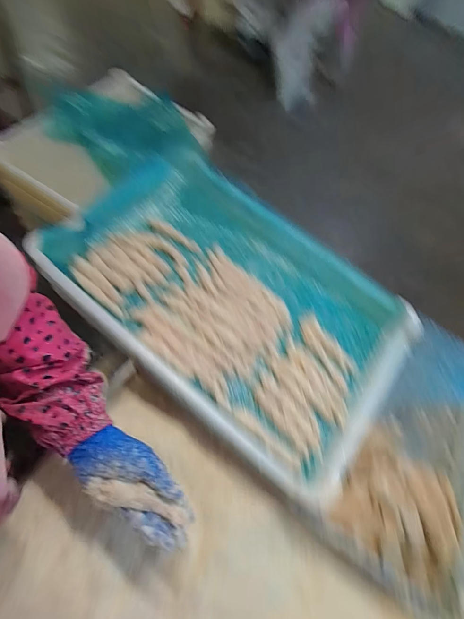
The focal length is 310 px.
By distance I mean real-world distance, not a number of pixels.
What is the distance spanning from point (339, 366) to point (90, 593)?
1.521ft

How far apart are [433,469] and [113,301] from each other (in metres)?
0.624

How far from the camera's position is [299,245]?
65.3cm

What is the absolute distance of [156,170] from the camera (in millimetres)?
689

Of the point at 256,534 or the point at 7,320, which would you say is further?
the point at 256,534

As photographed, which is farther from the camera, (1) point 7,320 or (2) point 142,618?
(2) point 142,618

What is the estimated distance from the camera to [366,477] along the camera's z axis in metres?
0.516

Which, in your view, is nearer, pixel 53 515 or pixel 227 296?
pixel 53 515

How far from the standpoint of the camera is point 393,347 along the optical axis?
0.613 metres

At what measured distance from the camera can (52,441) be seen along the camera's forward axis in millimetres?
333

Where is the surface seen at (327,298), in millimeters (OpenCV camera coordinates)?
(188, -21, 623)

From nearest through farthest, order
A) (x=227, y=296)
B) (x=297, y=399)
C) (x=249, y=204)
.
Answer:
(x=297, y=399)
(x=227, y=296)
(x=249, y=204)

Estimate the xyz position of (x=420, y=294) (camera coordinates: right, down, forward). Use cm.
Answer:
(127.1, -10.4, 212.6)

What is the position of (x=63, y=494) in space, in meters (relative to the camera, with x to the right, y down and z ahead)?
(-0.222, 0.243, 0.414)

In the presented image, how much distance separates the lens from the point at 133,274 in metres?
0.562

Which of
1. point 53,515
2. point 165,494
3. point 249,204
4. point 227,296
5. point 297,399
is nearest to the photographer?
point 165,494

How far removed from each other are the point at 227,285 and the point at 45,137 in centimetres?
93.5

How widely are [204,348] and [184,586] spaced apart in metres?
0.314

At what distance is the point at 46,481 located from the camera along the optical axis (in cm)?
41.4

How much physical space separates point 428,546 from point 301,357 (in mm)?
333

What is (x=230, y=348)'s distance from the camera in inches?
20.80

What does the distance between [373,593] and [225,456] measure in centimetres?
26.3

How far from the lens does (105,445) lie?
338mm
